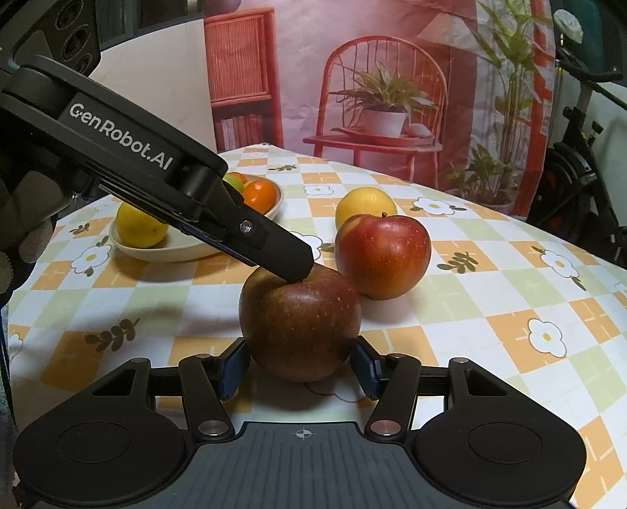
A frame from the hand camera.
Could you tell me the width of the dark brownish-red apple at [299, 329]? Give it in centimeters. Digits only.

5.1

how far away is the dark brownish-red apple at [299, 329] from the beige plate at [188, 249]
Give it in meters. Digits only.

0.154

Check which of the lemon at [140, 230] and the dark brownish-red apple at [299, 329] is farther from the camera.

lemon

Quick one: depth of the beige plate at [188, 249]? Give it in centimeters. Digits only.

22.5

